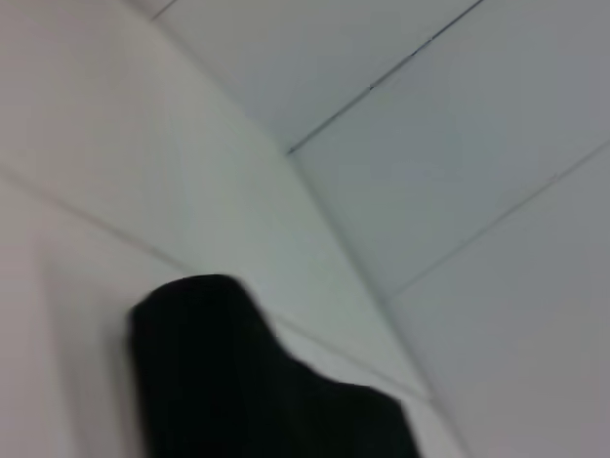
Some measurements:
- Could you work out the distance between the point at (389, 64) and the point at (193, 33)? Measure in millimeters. Just the number.
= 396
- How much larger is the depth of the point at (193, 33) than that of the point at (142, 312)? Measure in millimeters. Just the number.
= 647
- How far off is the point at (312, 53) from whoever took this picture? Measure in millimeters. Just the number.
= 1068
- Of the two, the point at (509, 63) and the point at (281, 268), which one is farther back?
= point at (509, 63)
- What distance is the point at (389, 64) from the camera at? Measure in millimeters. Just the number.
= 1155
- What's the distance from my viewpoint to the point at (591, 24)? Measure in millimeters. Just the number.
= 1005
- Measure how far the point at (509, 63) and the point at (312, 53) are from each other. Measure in millimeters. Just the number.
= 344
